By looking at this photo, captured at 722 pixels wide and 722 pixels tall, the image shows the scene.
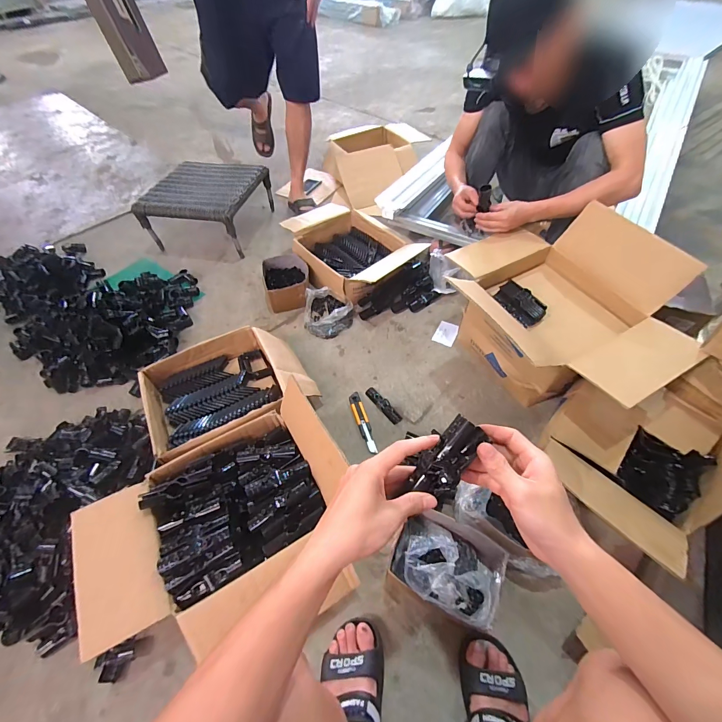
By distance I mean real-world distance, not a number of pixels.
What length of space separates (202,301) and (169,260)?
33.3 cm

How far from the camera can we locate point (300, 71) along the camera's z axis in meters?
1.283

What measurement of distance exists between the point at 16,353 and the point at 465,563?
4.764 feet

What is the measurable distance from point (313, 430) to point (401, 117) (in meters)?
2.272

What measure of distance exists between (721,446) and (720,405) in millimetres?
92

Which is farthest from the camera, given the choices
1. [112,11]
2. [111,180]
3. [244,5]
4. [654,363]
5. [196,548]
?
[111,180]

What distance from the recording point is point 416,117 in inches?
86.24

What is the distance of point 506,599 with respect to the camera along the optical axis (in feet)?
2.280

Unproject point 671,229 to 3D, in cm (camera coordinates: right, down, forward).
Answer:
(143.9, -61.2, 161.6)

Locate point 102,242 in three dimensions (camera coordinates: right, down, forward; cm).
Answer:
(-109.4, -50.3, 147.3)

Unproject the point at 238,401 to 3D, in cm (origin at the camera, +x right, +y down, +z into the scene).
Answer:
(-32.9, 10.7, 93.3)

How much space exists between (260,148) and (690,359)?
1920 mm

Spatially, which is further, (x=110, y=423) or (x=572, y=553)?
(x=110, y=423)

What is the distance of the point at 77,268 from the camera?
4.327 ft

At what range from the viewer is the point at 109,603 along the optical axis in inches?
23.80

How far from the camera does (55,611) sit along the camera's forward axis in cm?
68.8

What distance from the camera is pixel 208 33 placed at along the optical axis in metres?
1.198

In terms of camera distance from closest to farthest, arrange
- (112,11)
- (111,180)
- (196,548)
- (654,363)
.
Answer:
(196,548) < (654,363) < (112,11) < (111,180)

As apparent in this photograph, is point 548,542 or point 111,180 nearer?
point 548,542

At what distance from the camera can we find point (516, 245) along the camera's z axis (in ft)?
3.159

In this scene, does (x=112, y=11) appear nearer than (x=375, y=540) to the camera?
No

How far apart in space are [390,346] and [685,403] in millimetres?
745

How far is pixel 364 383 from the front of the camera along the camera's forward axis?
1039mm
